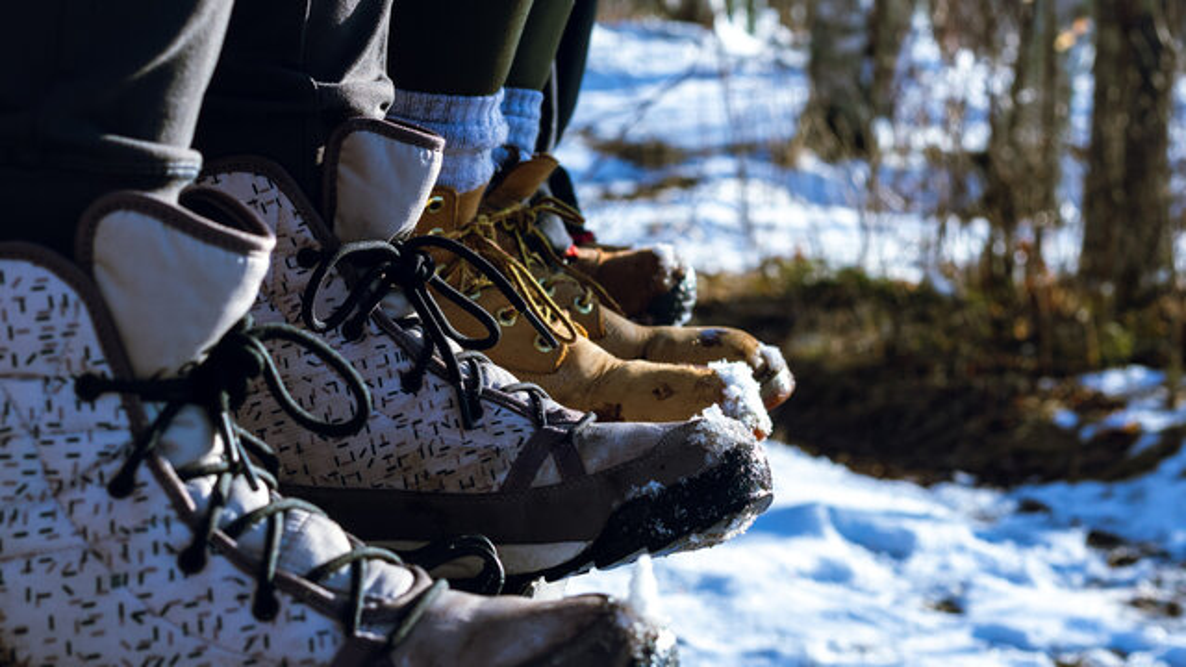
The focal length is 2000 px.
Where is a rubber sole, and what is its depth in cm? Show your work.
Position in the image: (673, 517)
Endpoints: (506, 591), (769, 475)
Size in the image = √((769 - 506)² + (591 - 475)²) = 287 px
Actual size ≈ 13.0 cm
Distance from the camera = focal length × actual size / size in the image = 2000 × 13.0 / 287 = 90.6 cm
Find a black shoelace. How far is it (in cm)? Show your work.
Position in the image: (238, 454)
Endpoints: (186, 369), (393, 636)
Size in the image = √((393 - 186)² + (636 - 369)²) = 338 px
Actual size ≈ 13.5 cm
Distance from the camera = focal length × actual size / size in the image = 2000 × 13.5 / 338 = 79.9 cm
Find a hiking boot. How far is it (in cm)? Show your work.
Position in the image: (454, 393)
Endpoints: (210, 182), (682, 549)
Size in the image = √((682 - 210)² + (549 - 182)²) = 598 px
Actual size ≈ 27.3 cm
Distance from the camera = focal length × actual size / size in the image = 2000 × 27.3 / 598 = 91.3 cm
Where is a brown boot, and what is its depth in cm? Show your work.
Position in the image: (571, 351)
Endpoints: (416, 232), (764, 436)
Size in the image = √((764 - 416)² + (436 - 232)²) = 403 px
Actual size ≈ 21.2 cm
Distance from the camera = focal length × actual size / size in the image = 2000 × 21.2 / 403 = 105.2 cm
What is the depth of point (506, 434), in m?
0.920
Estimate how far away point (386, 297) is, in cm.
93.1
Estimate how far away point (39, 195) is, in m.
0.775
